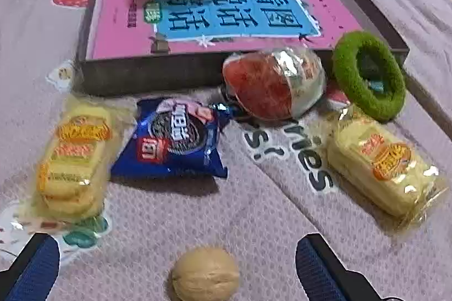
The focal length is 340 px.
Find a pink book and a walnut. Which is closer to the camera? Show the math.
Pink book: at (230, 21), depth ~ 33.3 cm
Walnut: at (204, 285), depth ~ 15.8 cm
Compare the depths: 15.8 < 33.3
Answer: walnut
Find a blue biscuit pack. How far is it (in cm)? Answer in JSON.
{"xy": [172, 144], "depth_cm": 21.5}
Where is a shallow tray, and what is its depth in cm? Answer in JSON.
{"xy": [131, 81], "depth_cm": 27.3}
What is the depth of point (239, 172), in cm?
22.3
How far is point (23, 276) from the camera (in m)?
0.087
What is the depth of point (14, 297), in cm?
8.0
